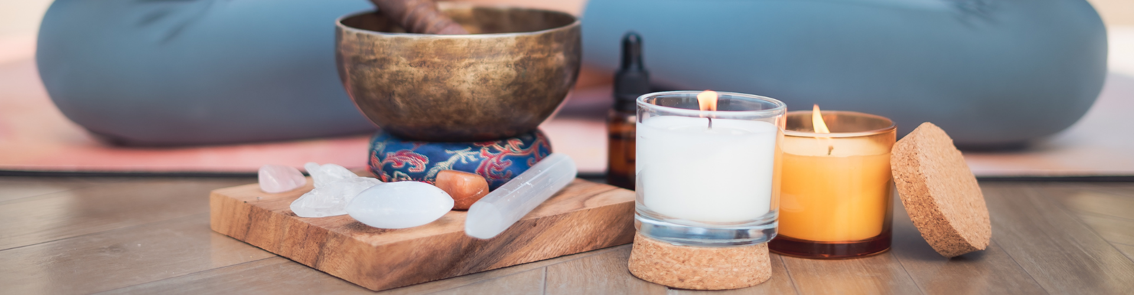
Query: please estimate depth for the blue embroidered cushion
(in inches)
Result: Estimated at 23.5 inches.
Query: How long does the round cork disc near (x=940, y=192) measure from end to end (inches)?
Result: around 2.7 inches
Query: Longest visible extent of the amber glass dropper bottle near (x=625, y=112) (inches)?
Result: Probably 4.0 inches.
